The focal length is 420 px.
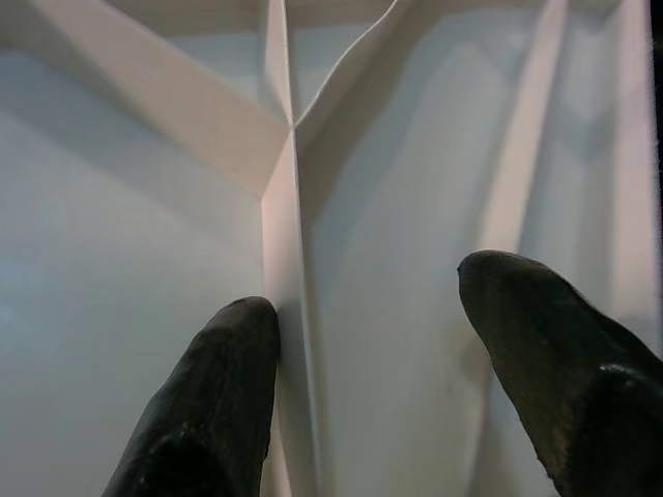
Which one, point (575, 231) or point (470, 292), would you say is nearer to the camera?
point (470, 292)

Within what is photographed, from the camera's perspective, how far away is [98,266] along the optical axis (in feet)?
0.357

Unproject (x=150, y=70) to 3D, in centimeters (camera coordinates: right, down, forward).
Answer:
(-4.9, -4.7, 11.5)

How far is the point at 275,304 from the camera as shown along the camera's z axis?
0.104 meters

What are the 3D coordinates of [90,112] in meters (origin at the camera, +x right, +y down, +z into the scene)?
(-0.068, -0.037, 0.118)

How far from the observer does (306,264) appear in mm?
115

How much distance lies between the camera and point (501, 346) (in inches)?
3.20

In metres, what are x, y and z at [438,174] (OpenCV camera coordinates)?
(0.036, -0.023, 0.141)

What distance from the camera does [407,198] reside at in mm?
134

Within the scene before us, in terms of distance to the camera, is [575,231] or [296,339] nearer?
[296,339]

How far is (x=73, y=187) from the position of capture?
114mm

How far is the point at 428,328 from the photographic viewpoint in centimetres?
11.4

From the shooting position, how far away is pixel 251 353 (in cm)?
7.8

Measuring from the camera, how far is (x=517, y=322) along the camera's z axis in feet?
0.243

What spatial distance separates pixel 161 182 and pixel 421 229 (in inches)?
3.05

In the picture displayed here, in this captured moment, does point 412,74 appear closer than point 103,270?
No

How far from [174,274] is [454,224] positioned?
85mm

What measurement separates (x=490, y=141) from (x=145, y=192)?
11.6 centimetres

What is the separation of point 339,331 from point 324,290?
12mm

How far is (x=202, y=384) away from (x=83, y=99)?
0.317 ft

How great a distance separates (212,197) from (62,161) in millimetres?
42
